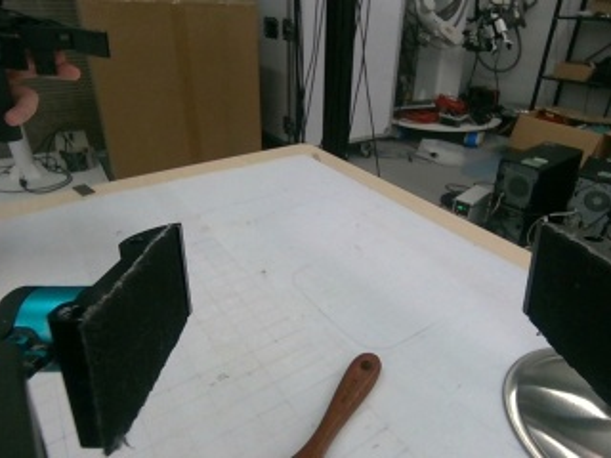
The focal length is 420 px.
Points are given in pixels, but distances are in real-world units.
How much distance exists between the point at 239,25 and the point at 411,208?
160.9cm

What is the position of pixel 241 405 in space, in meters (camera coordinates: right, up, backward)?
(-0.047, -0.130, -0.304)

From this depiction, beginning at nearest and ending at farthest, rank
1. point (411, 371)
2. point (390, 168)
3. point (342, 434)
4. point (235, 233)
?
point (342, 434) < point (411, 371) < point (235, 233) < point (390, 168)

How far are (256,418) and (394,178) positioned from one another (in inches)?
86.63

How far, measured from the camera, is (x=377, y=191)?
0.644 metres

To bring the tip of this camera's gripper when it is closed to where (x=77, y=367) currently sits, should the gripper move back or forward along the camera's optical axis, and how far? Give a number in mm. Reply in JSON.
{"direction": "back", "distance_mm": 51}

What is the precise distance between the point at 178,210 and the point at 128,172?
4.985ft

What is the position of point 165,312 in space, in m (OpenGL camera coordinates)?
(-0.028, -0.017, -0.084)

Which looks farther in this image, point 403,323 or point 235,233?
point 235,233

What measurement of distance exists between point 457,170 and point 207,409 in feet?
8.084

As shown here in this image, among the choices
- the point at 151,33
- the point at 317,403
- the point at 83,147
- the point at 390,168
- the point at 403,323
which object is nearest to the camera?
the point at 317,403

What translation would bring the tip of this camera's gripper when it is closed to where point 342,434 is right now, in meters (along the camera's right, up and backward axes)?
(0.015, -0.133, -0.171)

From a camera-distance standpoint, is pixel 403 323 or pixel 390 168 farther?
pixel 390 168

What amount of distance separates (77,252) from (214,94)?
1620 millimetres

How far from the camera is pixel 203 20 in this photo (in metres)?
1.791

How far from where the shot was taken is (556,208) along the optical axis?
170.6 cm

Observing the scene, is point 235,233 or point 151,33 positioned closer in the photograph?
point 235,233

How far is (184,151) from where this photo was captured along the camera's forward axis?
201.2 centimetres

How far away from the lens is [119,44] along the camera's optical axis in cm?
169.0

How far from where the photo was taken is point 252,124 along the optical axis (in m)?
2.125

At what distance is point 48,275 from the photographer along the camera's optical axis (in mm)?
451

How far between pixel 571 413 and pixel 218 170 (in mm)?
618

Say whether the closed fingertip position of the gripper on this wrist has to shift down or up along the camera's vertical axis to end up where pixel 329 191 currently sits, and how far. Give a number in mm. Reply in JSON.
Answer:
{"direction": "up", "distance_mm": 66}

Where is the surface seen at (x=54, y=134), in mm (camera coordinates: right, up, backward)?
(-1370, 516, -2269)

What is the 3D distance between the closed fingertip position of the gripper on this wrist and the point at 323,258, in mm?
368

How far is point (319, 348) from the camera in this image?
355 millimetres

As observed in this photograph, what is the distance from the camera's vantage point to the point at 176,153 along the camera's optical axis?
199.6 cm
